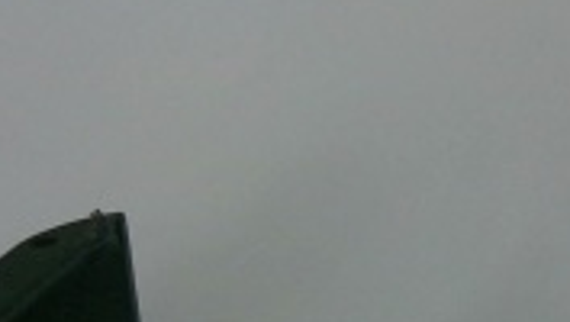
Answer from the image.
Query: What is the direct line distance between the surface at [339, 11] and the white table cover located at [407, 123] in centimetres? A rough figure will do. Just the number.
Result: 8
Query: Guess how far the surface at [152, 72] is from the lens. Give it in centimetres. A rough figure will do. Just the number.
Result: 29
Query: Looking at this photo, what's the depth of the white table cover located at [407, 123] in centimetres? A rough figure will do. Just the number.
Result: 25
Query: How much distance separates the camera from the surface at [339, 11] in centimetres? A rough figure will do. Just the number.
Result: 31
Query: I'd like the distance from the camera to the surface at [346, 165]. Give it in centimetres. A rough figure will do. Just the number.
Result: 24
